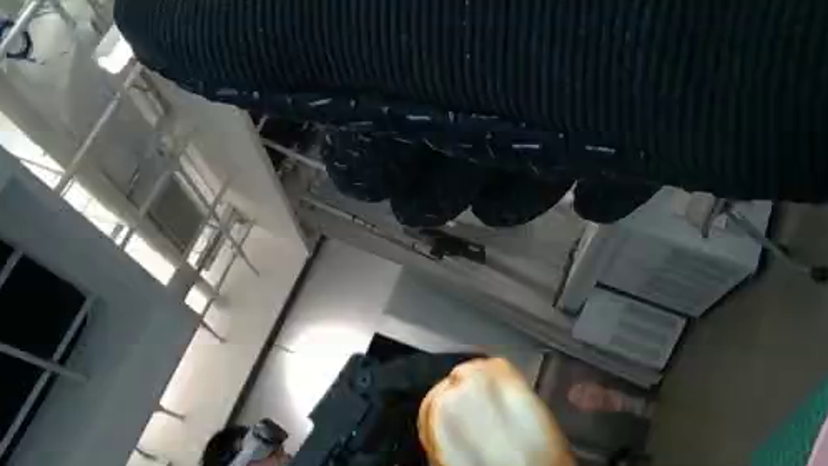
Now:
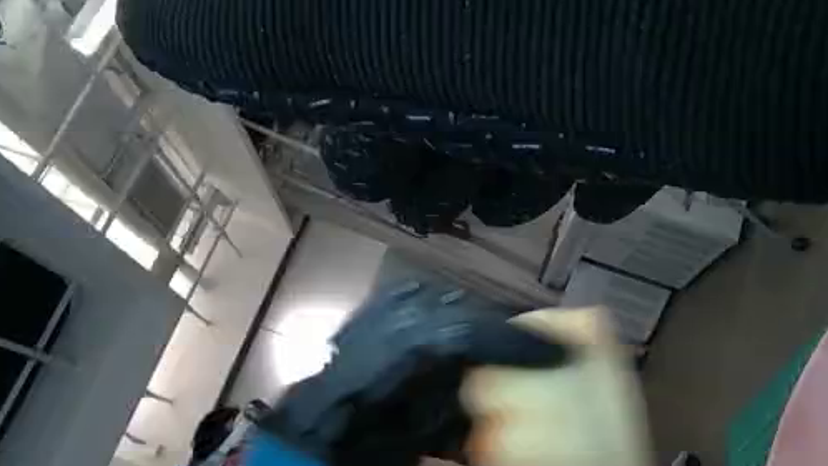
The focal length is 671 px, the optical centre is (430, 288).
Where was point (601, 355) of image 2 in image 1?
moved
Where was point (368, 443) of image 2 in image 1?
moved
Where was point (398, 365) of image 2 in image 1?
moved
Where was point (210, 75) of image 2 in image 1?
on the gripper
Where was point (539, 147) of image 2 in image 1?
on the gripper
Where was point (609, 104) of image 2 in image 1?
on the gripper
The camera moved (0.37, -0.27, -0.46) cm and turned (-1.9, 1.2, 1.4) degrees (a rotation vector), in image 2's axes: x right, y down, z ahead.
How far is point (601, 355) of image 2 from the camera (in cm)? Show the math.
Same point in image 1: it moved, so can't triangulate
Depth ≈ 17.0 cm
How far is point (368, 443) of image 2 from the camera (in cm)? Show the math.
Same point in image 1: it moved, so can't triangulate
Depth ≈ 18.1 cm
